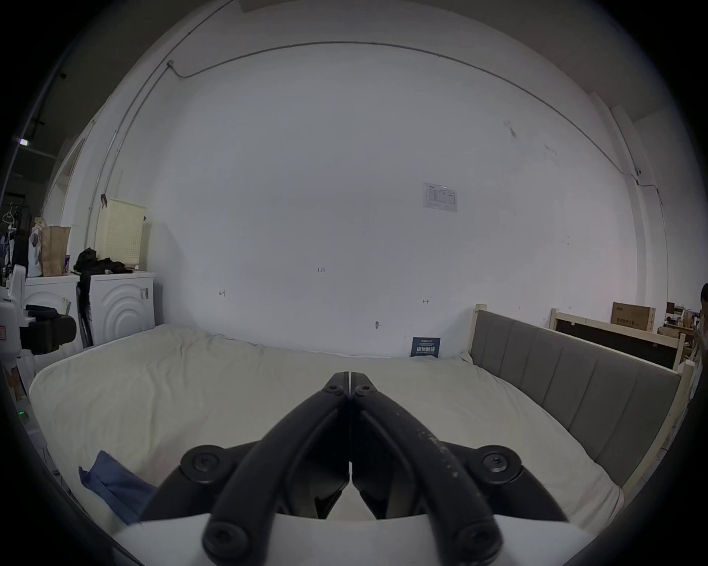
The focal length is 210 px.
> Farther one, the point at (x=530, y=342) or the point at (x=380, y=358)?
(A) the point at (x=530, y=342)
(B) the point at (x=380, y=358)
B
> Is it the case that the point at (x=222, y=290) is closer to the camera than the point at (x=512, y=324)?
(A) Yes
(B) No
B
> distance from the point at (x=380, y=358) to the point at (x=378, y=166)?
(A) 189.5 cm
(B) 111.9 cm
B
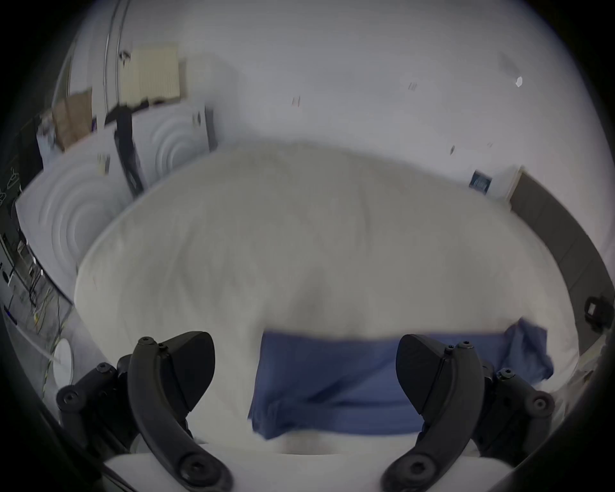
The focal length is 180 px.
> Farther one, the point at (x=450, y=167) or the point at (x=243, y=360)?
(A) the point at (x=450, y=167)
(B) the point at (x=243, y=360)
A
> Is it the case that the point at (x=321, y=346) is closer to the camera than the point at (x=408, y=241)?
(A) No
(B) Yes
B
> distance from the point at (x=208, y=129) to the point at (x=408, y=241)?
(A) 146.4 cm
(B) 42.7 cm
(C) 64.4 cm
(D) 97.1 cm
A
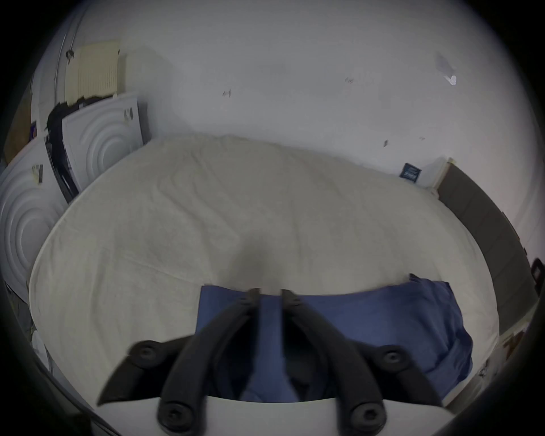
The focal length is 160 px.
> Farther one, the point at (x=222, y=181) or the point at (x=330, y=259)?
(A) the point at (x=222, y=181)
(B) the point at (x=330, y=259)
A
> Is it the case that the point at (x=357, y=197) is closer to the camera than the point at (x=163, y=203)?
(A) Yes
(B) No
B
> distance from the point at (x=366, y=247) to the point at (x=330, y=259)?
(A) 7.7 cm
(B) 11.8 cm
B
